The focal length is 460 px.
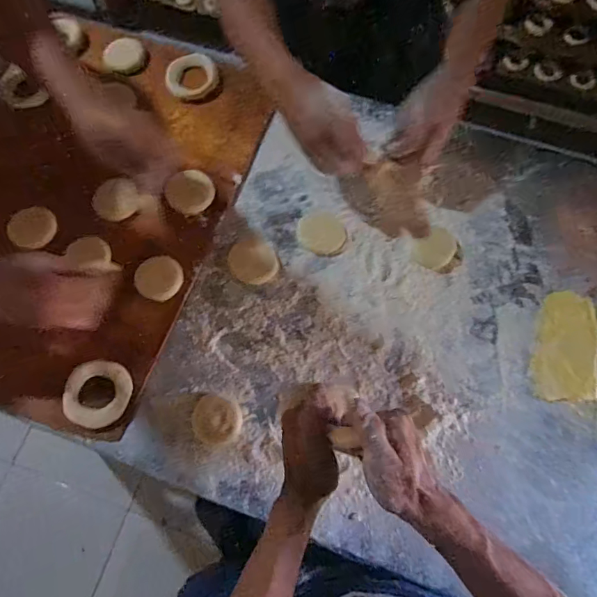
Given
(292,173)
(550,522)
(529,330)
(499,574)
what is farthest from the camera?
(292,173)

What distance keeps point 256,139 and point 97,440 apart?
480 mm

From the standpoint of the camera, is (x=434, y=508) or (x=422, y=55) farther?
(x=422, y=55)

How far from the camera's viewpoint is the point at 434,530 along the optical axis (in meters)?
0.38

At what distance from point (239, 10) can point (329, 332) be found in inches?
17.75

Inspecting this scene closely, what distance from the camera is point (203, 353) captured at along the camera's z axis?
1.885 feet

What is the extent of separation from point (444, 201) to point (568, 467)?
37.5 centimetres

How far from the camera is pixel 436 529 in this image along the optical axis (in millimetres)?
382

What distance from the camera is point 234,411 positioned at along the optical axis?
54.3cm

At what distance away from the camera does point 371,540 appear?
51.0 cm

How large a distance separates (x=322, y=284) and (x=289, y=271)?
0.05 metres

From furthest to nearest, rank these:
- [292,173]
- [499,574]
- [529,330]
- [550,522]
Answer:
1. [292,173]
2. [529,330]
3. [550,522]
4. [499,574]

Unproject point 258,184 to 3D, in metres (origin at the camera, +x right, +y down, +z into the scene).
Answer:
(-0.063, -0.165, 0.678)

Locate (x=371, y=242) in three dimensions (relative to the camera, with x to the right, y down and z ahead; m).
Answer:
(0.096, -0.075, 0.646)

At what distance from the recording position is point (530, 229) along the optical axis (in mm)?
672

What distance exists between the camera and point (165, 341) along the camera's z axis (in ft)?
1.88

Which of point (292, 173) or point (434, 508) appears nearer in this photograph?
point (434, 508)

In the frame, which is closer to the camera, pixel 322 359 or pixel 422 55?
pixel 322 359

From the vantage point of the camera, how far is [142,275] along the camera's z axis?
1.938 ft

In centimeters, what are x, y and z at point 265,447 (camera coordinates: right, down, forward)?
(-4.2, 18.1, 53.4)

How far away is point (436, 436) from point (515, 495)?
0.340ft

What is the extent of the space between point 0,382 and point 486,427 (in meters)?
0.61

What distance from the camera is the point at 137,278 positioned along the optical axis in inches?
23.13
